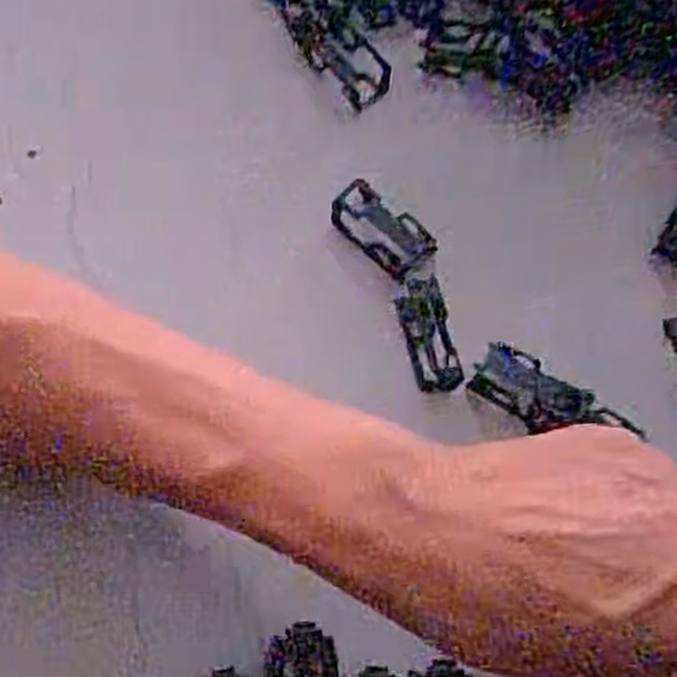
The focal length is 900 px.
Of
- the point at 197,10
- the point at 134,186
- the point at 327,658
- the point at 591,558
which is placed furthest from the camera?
the point at 134,186

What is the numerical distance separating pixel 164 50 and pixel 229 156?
0.097m

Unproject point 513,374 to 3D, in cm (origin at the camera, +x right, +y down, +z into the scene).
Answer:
(6.1, 1.3, 33.5)

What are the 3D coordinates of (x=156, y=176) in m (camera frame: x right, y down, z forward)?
(-0.156, -0.137, 0.768)

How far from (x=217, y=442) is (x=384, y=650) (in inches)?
3.91

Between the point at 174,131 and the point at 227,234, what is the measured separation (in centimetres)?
9.7

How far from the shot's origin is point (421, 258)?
35.1 cm

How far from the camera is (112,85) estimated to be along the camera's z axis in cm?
71.8

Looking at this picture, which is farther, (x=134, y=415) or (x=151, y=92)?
(x=151, y=92)

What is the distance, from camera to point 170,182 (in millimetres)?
769

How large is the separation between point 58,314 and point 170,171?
1.723ft

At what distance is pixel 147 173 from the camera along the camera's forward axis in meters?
0.766

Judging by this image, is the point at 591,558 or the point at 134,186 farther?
the point at 134,186

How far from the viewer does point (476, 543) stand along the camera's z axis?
243mm

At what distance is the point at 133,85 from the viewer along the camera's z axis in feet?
2.359

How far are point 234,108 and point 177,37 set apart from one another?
68 millimetres

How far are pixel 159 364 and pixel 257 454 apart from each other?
0.133 ft

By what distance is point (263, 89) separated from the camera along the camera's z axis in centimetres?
71.2

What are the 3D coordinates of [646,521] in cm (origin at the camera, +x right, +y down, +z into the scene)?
(8.0, 4.9, 24.9)

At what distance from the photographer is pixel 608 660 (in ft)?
0.804

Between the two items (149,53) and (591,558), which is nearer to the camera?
(591,558)

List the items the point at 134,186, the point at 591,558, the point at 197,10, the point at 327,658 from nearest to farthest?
the point at 591,558
the point at 327,658
the point at 197,10
the point at 134,186

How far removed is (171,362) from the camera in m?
0.263
